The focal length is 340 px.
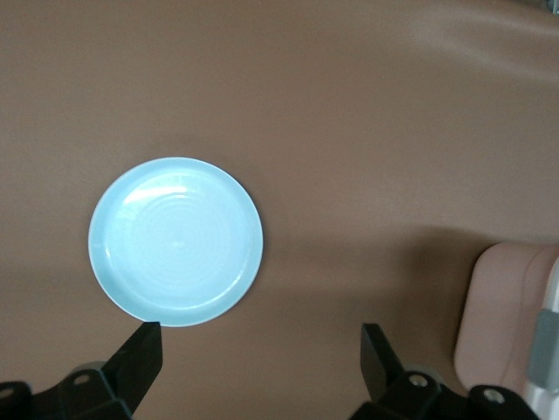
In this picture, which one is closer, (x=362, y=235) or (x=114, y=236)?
(x=114, y=236)

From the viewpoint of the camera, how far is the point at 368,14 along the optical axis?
1.372ft

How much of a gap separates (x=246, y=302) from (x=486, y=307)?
0.902ft

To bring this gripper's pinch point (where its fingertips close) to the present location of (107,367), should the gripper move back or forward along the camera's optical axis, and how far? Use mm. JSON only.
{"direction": "back", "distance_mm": 48}

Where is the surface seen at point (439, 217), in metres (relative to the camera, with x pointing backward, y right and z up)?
(-0.433, 0.202, -0.005)

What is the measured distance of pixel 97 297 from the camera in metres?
0.38

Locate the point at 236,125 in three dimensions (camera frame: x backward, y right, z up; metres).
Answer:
(-0.397, -0.054, 0.103)

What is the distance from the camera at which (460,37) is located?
1.429 ft

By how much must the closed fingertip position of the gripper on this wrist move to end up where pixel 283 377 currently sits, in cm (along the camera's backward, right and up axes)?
(-24.2, 1.2, -13.5)

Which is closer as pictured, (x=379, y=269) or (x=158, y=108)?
(x=158, y=108)

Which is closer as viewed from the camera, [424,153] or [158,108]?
[158,108]

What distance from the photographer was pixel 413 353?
0.43 metres

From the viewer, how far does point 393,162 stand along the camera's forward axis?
1.391 ft

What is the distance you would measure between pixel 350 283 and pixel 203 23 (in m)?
0.35

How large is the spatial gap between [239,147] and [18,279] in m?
0.28

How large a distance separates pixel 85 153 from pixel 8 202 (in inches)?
3.76

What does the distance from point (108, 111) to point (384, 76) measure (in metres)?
0.33

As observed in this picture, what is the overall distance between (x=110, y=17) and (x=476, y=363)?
0.57 meters

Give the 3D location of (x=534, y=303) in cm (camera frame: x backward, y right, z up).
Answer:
(-31.4, 23.7, -8.4)

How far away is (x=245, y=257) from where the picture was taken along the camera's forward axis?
1.276 ft

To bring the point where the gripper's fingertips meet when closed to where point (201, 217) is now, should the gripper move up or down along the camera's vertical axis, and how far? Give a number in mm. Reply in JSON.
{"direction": "up", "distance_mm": 58}

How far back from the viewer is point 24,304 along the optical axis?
0.37 m

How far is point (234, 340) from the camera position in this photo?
398 millimetres

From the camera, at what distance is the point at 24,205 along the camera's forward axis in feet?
1.20

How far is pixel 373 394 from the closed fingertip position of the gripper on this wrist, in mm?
59
